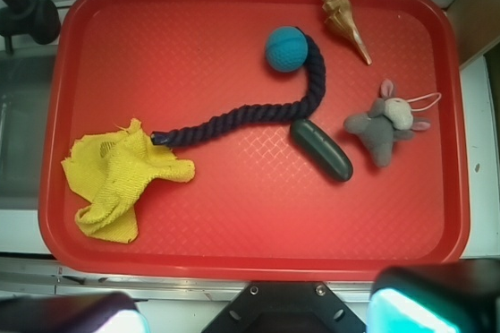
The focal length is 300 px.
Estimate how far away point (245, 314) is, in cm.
25.2
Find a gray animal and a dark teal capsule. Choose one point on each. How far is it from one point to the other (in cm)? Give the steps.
Gray animal: pixel (382, 123), depth ≈ 26.4 cm
Dark teal capsule: pixel (321, 149), depth ≈ 27.0 cm
Offset in the image plane ≈ 6.0 cm
Depth offset = 27.0 - 26.4 = 0.6 cm
Straight-line distance = sqrt(offset in the image plane^2 + depth offset^2) = sqrt(6.0^2 + 0.6^2) = 6.0 cm
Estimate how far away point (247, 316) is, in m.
0.252
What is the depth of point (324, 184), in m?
0.287
